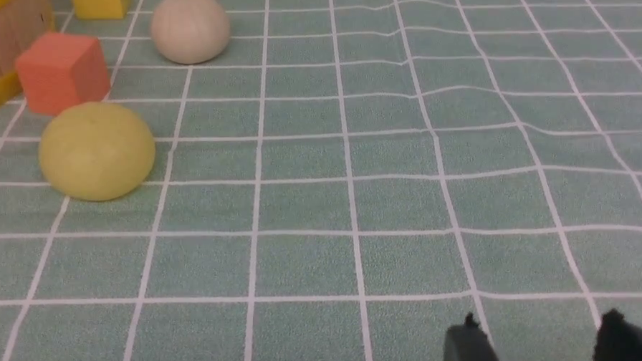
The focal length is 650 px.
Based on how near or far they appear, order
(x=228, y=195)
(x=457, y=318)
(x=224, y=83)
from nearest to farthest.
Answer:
1. (x=457, y=318)
2. (x=228, y=195)
3. (x=224, y=83)

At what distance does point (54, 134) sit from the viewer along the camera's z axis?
1.044 ft

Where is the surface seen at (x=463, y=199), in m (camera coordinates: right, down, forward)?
(0.069, 0.009, 0.321)

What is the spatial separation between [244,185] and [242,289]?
0.069m

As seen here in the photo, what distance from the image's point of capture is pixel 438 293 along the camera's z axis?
0.275m

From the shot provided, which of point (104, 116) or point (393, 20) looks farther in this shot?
point (393, 20)

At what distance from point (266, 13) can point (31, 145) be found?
19.9 centimetres

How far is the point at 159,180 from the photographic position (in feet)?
1.096

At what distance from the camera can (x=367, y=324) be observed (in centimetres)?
26.2

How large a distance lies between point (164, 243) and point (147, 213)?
0.024m

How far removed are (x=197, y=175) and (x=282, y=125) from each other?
0.199ft

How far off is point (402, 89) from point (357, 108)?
0.035 m

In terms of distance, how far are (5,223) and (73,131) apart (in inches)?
2.25

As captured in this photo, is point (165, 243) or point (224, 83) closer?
point (165, 243)

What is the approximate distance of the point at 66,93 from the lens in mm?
370

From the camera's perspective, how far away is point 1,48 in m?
0.385

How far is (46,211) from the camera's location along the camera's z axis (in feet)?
1.046

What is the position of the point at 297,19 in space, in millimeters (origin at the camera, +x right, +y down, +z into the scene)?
(-17, -115, 473)

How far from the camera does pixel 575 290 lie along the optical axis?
0.277 metres

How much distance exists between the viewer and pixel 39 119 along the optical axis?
383 mm

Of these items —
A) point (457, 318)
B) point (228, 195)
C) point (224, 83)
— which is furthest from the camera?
point (224, 83)

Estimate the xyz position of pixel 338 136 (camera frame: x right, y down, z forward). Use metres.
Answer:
(0.010, -0.024, 0.362)
